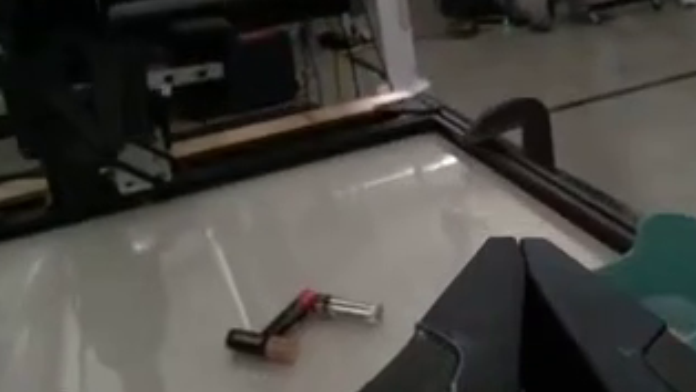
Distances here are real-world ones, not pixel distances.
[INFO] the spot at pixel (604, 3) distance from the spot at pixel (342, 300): 4.90 m
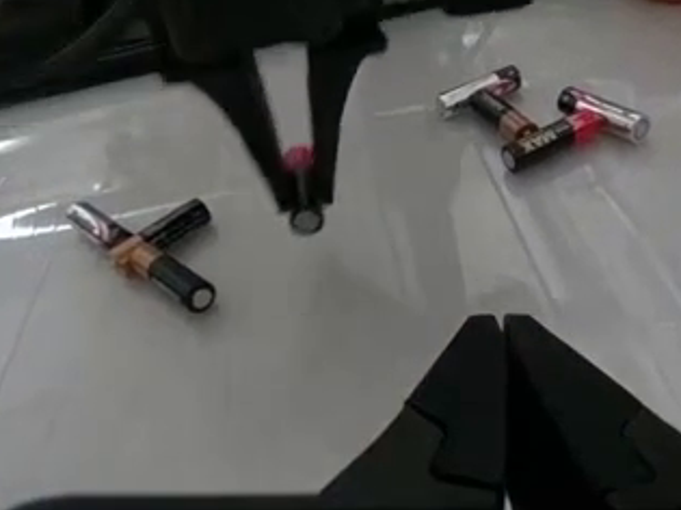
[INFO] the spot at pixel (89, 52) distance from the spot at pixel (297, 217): 0.10 m
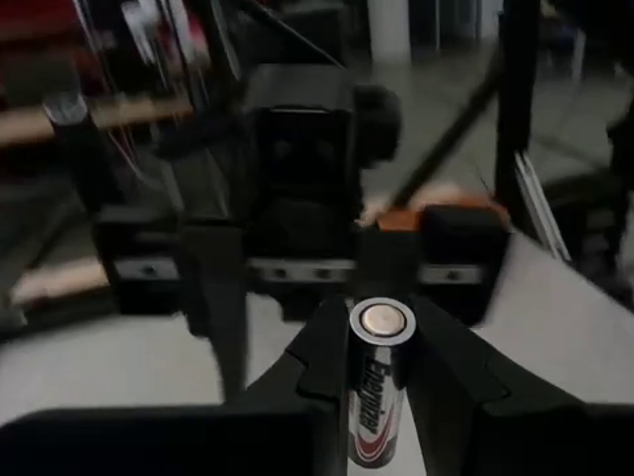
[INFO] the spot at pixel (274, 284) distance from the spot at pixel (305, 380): 0.14 m
